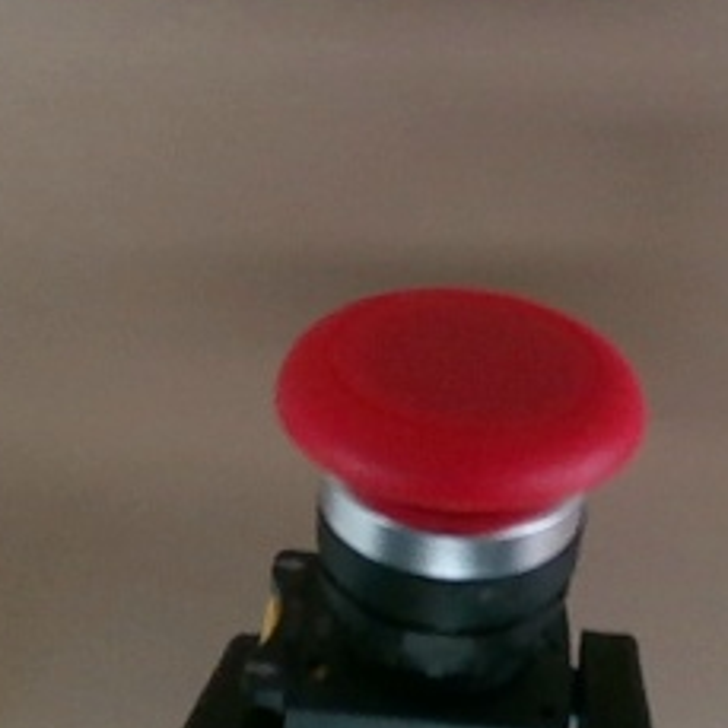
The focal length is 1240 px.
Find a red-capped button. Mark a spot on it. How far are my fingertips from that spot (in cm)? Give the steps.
Where the fingertips would meet: pixel (438, 710), depth ~ 16.4 cm
Red-capped button: pixel (465, 408), depth ~ 13.0 cm
Ahead = object depth - fingertip depth = 13.0 - 16.4 = -3.4 cm
Right of the fingertips ~ 0.5 cm
Down from the fingertips ~ -4.4 cm
Total distance = sqrt(ahead**2 + right**2 + down**2) = sqrt((-3.4)**2 + 0.5**2 + (-4.4)**2) = 5.6 cm
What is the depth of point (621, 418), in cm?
13.2
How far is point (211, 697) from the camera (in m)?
0.14
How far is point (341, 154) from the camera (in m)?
0.34
